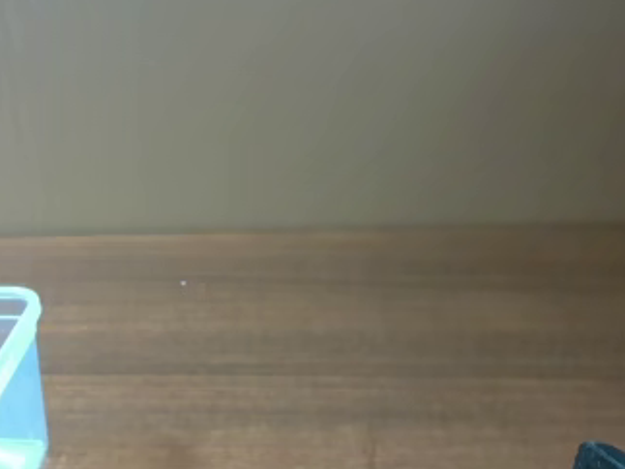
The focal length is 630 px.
### Okay, the beige wall at pixel (273, 53) versus the surface at (579, 375): which one's closer to the camera?
surface at (579, 375)

### Okay, the surface at (200, 347) versus the surface at (175, 115): which one's closer to the camera?
surface at (200, 347)

### Okay, the surface at (368, 49) versus the surface at (148, 378): which one's closer to the camera?
surface at (148, 378)

### Are the camera and the surface at (326, 169) separated by more than 40 cm? True or false?
True

### Need depth of the surface at (291, 105) from the camera. Answer in centimetres. Leave out the unit.
58.8

